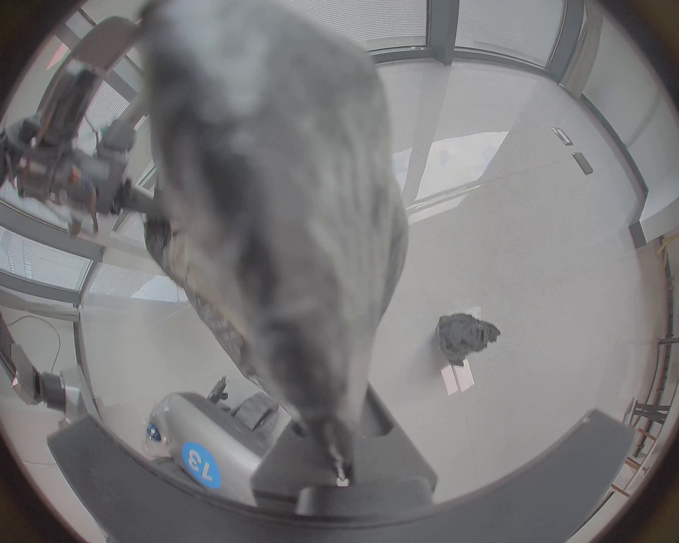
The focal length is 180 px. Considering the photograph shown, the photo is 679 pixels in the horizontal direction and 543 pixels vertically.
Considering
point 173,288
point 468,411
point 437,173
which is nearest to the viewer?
point 468,411

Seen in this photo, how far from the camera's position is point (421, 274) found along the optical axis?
0.416m

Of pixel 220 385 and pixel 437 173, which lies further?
pixel 437 173

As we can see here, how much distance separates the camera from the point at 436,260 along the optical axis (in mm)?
414

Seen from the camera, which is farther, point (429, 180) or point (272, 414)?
point (429, 180)

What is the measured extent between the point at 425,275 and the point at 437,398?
11.78 inches

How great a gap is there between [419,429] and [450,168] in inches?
28.26

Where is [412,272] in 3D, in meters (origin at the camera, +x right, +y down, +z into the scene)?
(0.178, 0.002, 0.421)

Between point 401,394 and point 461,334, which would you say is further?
point 401,394

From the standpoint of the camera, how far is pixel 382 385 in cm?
38.2

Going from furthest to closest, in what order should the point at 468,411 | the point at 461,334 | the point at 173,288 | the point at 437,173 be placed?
the point at 173,288, the point at 437,173, the point at 468,411, the point at 461,334

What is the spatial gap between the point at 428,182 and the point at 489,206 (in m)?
0.191

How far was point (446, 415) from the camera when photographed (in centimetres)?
33.3

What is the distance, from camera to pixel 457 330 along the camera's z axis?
0.253 m

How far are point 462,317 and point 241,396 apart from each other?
23.48 inches

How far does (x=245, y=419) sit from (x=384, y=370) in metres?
0.332

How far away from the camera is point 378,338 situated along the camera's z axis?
0.406 metres

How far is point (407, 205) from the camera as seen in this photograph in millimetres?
457

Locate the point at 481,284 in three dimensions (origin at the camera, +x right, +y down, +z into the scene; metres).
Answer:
(0.350, 0.031, 0.379)

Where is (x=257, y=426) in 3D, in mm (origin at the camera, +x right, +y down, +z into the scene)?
(-176, 334, 302)

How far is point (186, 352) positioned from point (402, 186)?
89.1 centimetres

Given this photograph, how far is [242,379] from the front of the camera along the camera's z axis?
0.446 m

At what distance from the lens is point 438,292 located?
0.399 meters
